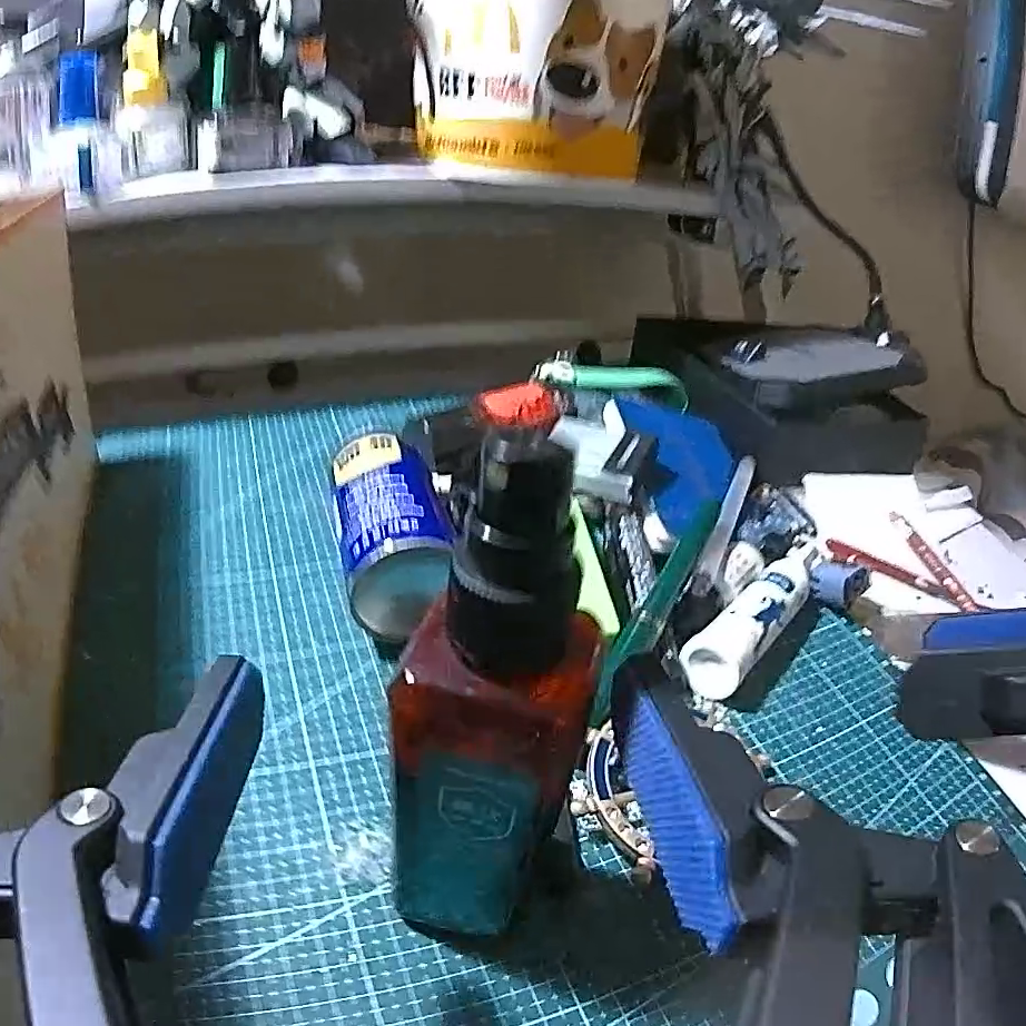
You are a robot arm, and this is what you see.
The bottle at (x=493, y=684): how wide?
32 millimetres
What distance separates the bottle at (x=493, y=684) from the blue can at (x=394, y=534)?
128 millimetres
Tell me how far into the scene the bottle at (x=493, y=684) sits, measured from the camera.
107 millimetres
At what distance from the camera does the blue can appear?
232 millimetres
